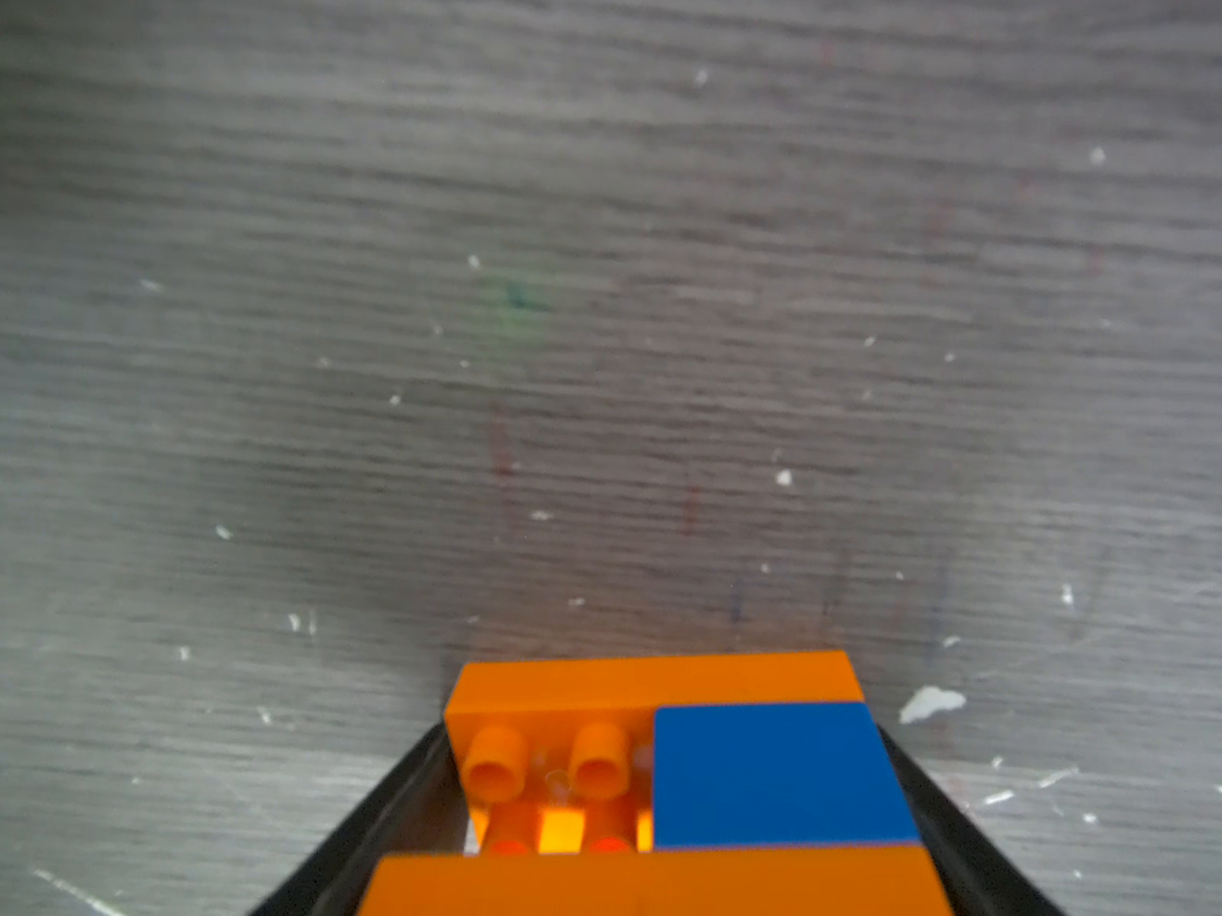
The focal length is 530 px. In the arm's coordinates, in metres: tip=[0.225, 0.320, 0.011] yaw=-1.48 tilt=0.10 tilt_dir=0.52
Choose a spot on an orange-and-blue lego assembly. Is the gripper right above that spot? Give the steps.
Orange-and-blue lego assembly: pixel (647, 681)
Where the gripper would land: (675, 747)
Offset right in the picture: about -0.004 m
Offset up in the picture: about 0.019 m
Picture right, in the arm's axes = (cos(yaw), sin(yaw)) = (cos(-1.48), sin(-1.48)) = (0.091, -0.996)
Picture up, in the arm's axes = (-sin(yaw), cos(yaw)) = (0.996, 0.091)
Move = offset right * picture right + offset up * picture up = -0.004 * (0.091, -0.996) + 0.019 * (0.996, 0.091) = (0.019, 0.006) m
Target = tip + move = (0.225, 0.320) + (0.019, 0.006) = (0.244, 0.326) m
Distance to move = sqrt(0.019^2 + 0.006^2) = 0.01992 m
Lined up (within 0.02 m)? 0.01992 < 0.02, so yes
